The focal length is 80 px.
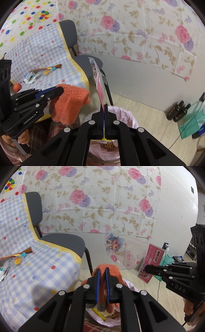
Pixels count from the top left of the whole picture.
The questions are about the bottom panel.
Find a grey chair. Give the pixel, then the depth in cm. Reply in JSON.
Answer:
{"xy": [64, 241], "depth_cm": 32.7}

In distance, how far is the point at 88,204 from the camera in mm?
461

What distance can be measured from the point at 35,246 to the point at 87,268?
1.912 feet

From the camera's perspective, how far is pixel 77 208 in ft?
1.542

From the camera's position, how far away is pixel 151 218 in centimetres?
52.3

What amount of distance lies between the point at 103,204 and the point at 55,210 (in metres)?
0.354

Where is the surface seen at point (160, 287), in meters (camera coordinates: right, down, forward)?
(0.662, 0.402, 0.644)

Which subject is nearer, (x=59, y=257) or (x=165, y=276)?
(x=165, y=276)

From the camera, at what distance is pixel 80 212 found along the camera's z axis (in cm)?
48.8

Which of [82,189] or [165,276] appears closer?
[165,276]

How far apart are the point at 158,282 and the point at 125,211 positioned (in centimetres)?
84.3

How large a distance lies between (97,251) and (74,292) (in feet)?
2.053

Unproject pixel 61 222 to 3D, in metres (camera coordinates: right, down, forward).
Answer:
(-0.311, -0.230, 0.518)

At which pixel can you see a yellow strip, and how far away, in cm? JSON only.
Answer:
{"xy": [99, 314], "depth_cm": 27.1}

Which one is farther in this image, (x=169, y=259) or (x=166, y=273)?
(x=169, y=259)

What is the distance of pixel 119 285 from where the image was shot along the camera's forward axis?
0.077 m

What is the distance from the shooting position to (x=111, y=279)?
9.1 centimetres

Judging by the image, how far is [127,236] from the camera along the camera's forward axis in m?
0.617

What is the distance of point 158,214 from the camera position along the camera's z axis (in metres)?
0.494
